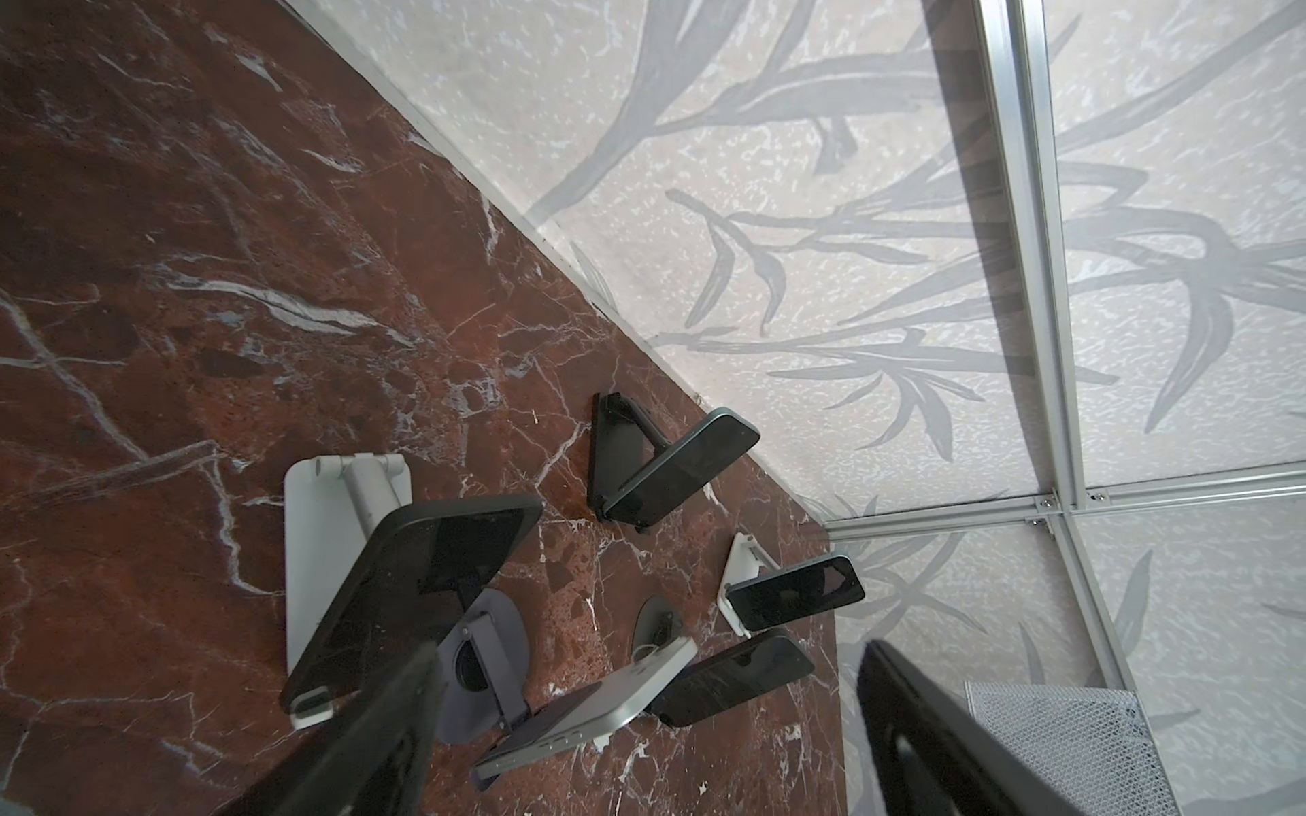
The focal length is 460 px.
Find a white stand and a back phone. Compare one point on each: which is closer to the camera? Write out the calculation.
White stand: at (745, 562), depth ≈ 61.5 cm
Back phone: at (673, 477), depth ≈ 40.6 cm
Depths: 40.6 < 61.5
Closer to the camera: back phone
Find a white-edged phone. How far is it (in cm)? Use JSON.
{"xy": [600, 706], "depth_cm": 22.1}
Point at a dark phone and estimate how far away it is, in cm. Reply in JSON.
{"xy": [759, 664], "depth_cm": 38.0}
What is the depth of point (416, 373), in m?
0.330
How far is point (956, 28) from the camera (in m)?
0.317
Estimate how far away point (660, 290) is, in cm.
53.7
